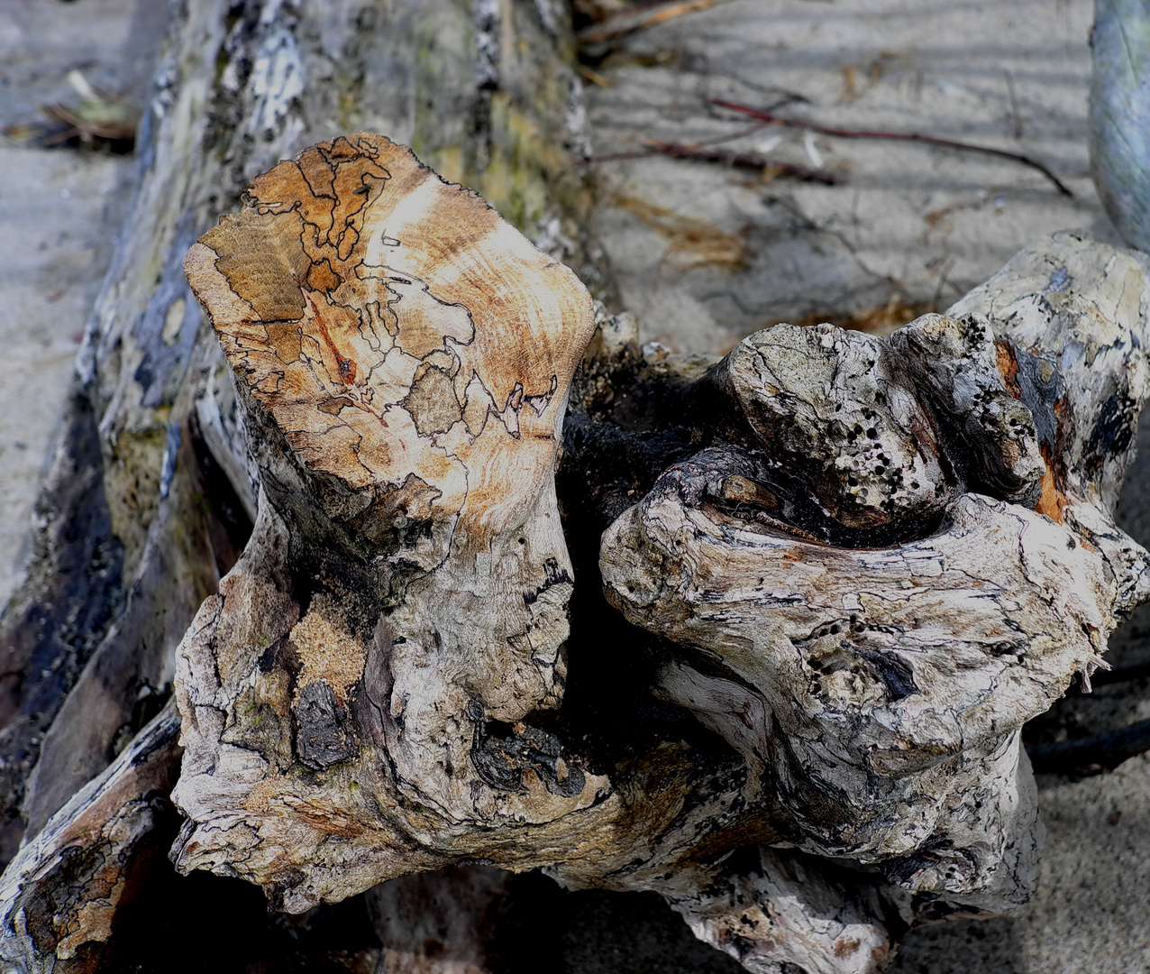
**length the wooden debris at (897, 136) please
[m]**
Maybe 0.210 meters.

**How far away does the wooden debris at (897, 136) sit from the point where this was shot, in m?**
Estimated at 0.791 meters.

